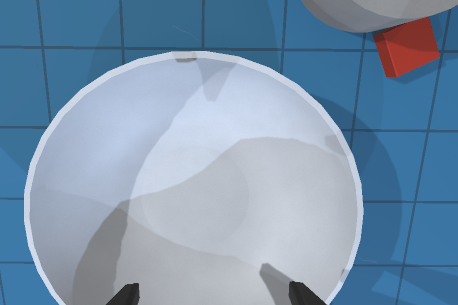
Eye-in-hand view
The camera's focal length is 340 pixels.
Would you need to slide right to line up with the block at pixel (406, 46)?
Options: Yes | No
Yes

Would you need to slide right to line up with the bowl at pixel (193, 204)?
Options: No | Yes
No

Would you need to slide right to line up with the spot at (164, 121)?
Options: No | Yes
No

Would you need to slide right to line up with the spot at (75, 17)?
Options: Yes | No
No

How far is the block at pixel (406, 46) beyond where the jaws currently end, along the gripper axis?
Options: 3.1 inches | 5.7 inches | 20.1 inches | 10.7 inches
3.1 inches

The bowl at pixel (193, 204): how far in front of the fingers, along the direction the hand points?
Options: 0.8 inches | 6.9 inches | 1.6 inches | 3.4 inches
3.4 inches

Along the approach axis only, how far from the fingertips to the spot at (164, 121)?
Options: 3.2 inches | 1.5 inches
3.2 inches

